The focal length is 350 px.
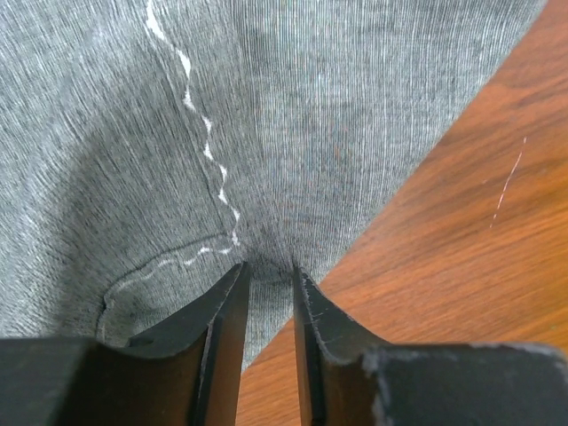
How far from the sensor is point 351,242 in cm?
16.5

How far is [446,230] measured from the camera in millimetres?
169

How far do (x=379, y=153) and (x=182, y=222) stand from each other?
9.0cm

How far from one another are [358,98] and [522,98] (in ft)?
0.24

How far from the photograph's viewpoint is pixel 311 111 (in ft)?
0.46

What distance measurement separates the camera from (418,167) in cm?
15.5

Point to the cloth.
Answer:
(311, 115)

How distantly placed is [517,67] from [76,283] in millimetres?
210

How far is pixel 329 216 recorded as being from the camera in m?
0.16

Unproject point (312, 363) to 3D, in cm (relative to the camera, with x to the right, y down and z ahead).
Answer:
(0.4, 2.7, 6.2)

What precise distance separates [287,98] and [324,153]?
27mm

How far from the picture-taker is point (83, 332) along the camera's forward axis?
16.2 cm

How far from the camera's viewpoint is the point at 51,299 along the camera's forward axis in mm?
148

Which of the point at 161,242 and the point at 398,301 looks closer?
the point at 161,242

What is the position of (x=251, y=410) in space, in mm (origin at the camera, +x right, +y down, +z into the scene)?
(-22, 112, 197)

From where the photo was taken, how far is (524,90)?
14.8 cm

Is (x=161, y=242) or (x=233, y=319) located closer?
(x=233, y=319)

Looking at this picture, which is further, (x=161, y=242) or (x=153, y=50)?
(x=161, y=242)
